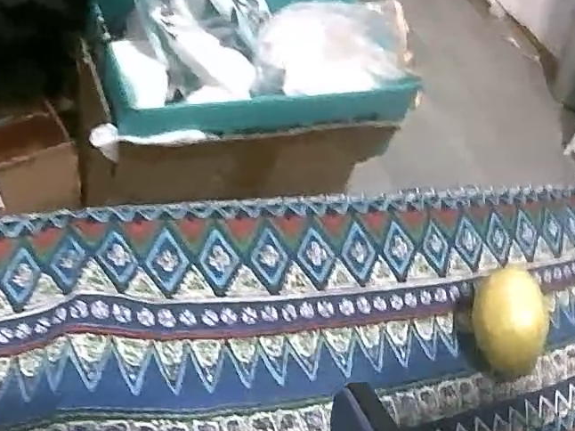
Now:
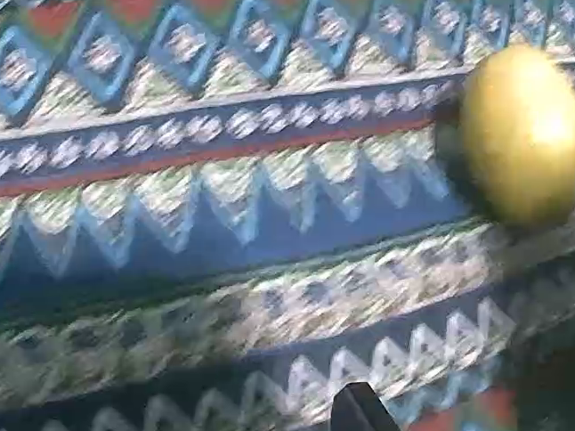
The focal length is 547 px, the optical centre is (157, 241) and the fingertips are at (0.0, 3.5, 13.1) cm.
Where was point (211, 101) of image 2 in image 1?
[330, 291]
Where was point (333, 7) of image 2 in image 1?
[402, 233]
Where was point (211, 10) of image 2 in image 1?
[333, 232]
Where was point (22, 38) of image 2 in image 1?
[222, 238]
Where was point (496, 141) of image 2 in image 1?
[490, 325]
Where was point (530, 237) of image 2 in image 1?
[507, 381]
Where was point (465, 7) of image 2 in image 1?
[483, 231]
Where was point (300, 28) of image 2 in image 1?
[383, 247]
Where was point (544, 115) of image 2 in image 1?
[519, 309]
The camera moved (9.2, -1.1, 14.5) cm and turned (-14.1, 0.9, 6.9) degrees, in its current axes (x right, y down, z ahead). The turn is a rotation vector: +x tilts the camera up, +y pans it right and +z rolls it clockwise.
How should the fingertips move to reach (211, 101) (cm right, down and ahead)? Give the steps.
Match in image 1: (330, 291)
Lens distortion: too large to triangulate
Depth by eye ≈ 22.6 cm
Right of the camera ≈ 2.3 cm
Down from the camera ≈ -6.0 cm
Offset = (right, down, depth) − fingertips = (2.3, -6.0, 22.6) − (0.0, 3.5, 13.1) = (2.3, -9.5, 9.5) cm
Between the fingers? no
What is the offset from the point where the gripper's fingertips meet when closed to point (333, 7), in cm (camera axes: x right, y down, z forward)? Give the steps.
Match in image 1: (402, 233)
Lens distortion: too large to triangulate
Depth by eye ≈ 23.6 cm
Right of the camera ≈ 8.5 cm
Down from the camera ≈ -11.2 cm
Offset = (right, down, depth) − fingertips = (8.5, -11.2, 23.6) − (0.0, 3.5, 13.1) = (8.5, -14.7, 10.5) cm
Between the fingers? no
